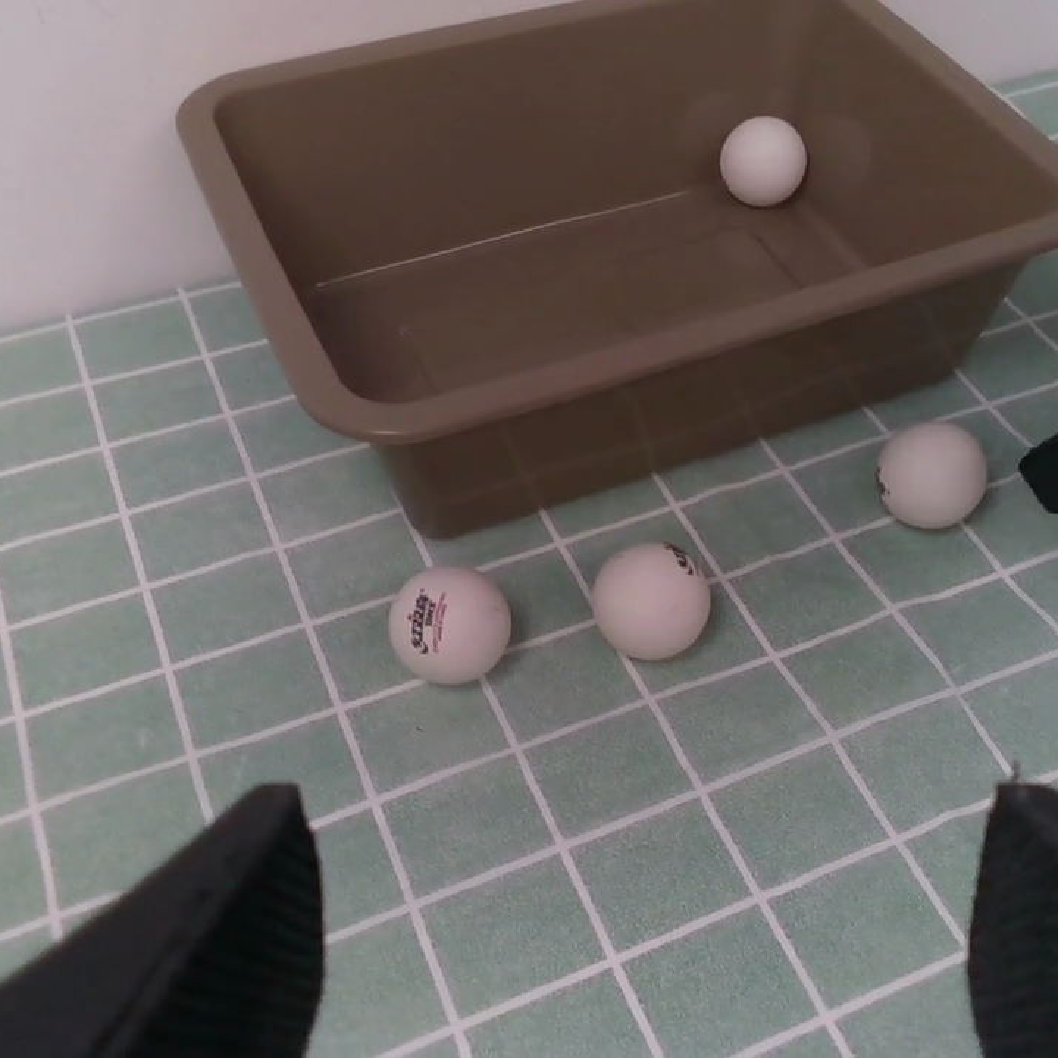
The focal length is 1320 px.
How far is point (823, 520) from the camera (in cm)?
50.1
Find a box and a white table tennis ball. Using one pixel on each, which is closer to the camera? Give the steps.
Box: at (551, 321), depth: about 57.4 cm
White table tennis ball: at (650, 592), depth: about 42.9 cm
Comparison: 42.9 < 57.4
Answer: white table tennis ball
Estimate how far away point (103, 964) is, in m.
0.085
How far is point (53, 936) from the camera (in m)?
0.381
